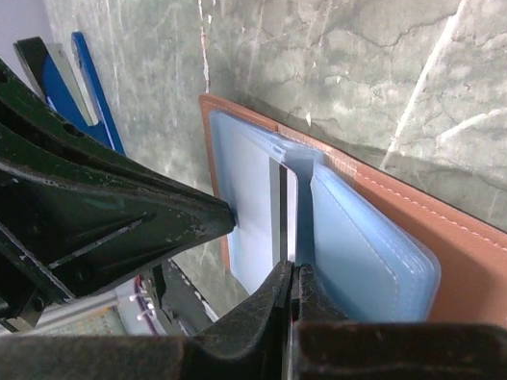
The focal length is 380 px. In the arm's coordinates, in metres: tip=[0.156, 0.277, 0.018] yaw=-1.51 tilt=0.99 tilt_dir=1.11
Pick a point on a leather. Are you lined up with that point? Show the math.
Leather: pixel (496, 276)
Spot straight below the gripper: (320, 259)
Offset right in the picture ≈ 0.070 m
Offset up in the picture ≈ 0.029 m (measured parallel to the ground, though from here the point appears below the landing spot)
Picture right, in the arm's axes = (cos(yaw), sin(yaw)) = (cos(-1.51), sin(-1.51)) = (0.061, -0.998)
Picture up, in the arm's axes = (-sin(yaw), cos(yaw)) = (0.998, 0.061)
Move = offset right · picture right + offset up · picture up = 0.070 · (0.061, -0.998) + 0.029 · (0.998, 0.061) = (0.033, -0.068) m
New position = tip + move = (0.156, 0.277) + (0.033, -0.068) = (0.189, 0.209) m
Distance to move = √(0.033² + (-0.068)²) = 0.076 m
Lined up (within 0.02 m)? 0.076 ≥ 0.02, so no
